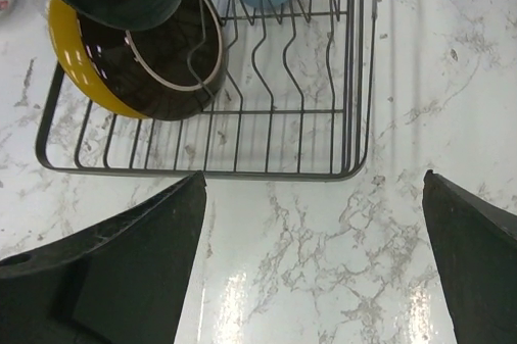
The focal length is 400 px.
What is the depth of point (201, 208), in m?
0.144
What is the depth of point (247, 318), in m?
0.348
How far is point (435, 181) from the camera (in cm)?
13.4
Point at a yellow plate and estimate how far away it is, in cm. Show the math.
Position in the image: (85, 82)
Edge pixels: (48, 10), (119, 114)
Size in pixels = √((119 - 48)² + (114 - 10)²) = 126 px
True size ≈ 9.7 cm
Depth = focal length × true size / size in pixels = 400 × 9.7 / 126 = 30.8 cm
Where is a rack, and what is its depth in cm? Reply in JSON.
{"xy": [270, 176], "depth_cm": 38.0}
